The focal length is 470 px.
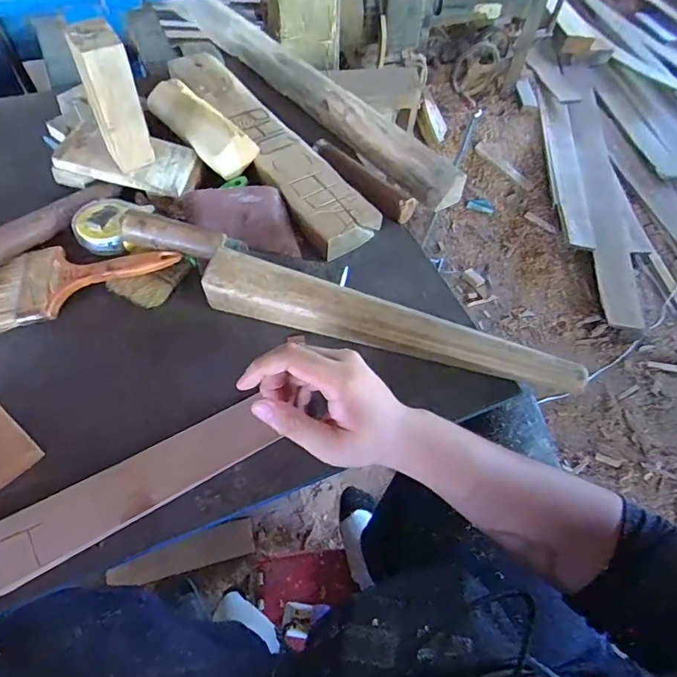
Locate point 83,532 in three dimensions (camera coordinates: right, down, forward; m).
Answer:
(-0.188, 0.143, 0.348)

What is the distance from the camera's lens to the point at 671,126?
7.226 ft

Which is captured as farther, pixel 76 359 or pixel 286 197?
pixel 286 197

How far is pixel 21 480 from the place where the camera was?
0.371m

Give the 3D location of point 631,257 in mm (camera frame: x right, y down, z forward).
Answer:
(1025, -284, 1639)

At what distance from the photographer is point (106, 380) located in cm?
42.5

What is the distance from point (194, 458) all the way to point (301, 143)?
0.396 metres

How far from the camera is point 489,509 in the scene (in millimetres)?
377

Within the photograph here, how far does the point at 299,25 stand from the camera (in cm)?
117.1

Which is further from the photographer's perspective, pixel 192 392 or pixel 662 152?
pixel 662 152

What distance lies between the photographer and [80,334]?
0.446 m

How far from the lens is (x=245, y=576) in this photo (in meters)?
0.995

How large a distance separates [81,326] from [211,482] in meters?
0.204

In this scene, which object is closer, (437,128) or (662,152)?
(437,128)

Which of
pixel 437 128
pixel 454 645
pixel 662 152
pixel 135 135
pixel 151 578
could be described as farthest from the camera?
pixel 662 152

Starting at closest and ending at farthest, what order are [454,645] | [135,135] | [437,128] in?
[454,645] → [135,135] → [437,128]

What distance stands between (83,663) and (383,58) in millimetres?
1531

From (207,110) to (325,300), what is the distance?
29.3 cm

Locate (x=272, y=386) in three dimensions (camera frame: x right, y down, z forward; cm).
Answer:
(-5.0, 3.6, 35.8)

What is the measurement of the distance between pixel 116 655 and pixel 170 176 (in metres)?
0.473

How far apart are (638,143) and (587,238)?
0.799 m

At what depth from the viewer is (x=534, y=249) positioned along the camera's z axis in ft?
5.596

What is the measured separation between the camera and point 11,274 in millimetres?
469
